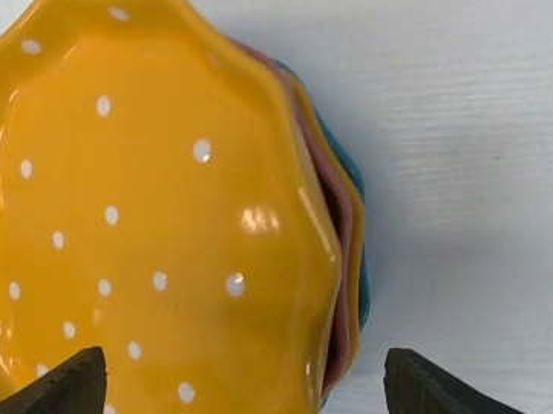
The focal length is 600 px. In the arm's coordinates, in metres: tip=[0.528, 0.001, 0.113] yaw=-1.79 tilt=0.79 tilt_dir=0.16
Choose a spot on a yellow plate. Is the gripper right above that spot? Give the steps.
Yellow plate: at (130, 209)
Going straight down, the gripper lands at: (286, 332)
Gap right in the image ~ -0.062 m
Gap up in the image ~ 0.037 m
Image right, in the arm's axes = (cos(yaw), sin(yaw)) = (cos(-1.79), sin(-1.79)) = (-0.217, -0.976)
Image up, in the arm's axes = (-sin(yaw), cos(yaw)) = (0.976, -0.217)
Move = gap right * image right + gap up * image up = -0.062 * (-0.217, -0.976) + 0.037 * (0.976, -0.217) = (0.050, 0.052) m
Goal = tip + move = (0.528, 0.001) + (0.050, 0.052) = (0.578, 0.053) m
Length of the move = sqrt(0.050**2 + 0.052**2) = 0.072 m
Lined up (within 0.02 m)? 0.072 >= 0.02, so no
